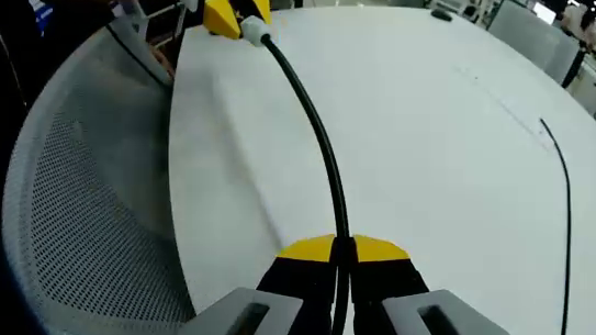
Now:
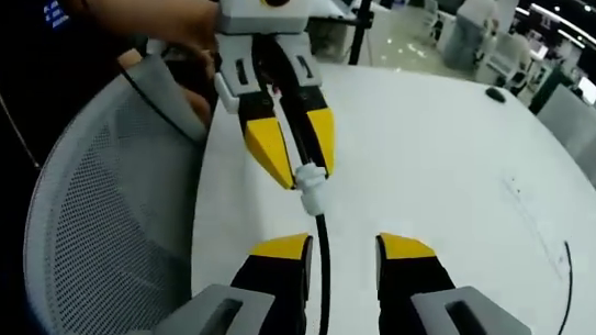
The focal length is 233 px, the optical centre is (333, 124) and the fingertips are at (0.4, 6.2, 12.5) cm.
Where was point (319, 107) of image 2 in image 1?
out of view
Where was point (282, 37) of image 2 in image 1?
out of view
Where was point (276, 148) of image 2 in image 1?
[226, 12]
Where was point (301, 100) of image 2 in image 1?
out of view
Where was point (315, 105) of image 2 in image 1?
out of view
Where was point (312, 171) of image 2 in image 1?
[252, 19]
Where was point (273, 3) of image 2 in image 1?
out of view
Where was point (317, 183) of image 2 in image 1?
[257, 24]
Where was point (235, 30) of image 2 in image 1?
out of view
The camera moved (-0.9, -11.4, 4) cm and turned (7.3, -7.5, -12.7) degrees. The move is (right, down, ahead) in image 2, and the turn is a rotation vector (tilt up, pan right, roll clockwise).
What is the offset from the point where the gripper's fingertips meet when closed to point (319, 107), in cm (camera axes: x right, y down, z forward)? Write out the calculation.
In image 1: out of view, so can't triangulate
Depth ≈ 17.6 cm
Right of the camera = (x - centre x) * depth / focal length = (319 - 333) * 17.6 / 233 = -1.1 cm
Down from the camera = (y - centre y) * depth / focal length = (107 - 124) * 17.6 / 233 = -1.3 cm
Offset = (right, down, depth) - fingertips = (-1.1, -1.3, 17.6) - (0.4, 6.2, 12.5) = (-1.5, -7.5, 5.1) cm
Between the fingers? no
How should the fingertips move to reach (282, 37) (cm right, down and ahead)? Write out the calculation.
In image 1: out of view, so can't triangulate
Depth ≈ 19.3 cm
Right of the camera ≈ -4.5 cm
Down from the camera ≈ -7.6 cm
Offset = (right, down, depth) - fingertips = (-4.5, -7.6, 19.3) - (0.4, 6.2, 12.5) = (-4.9, -13.8, 6.8) cm
Between the fingers? no
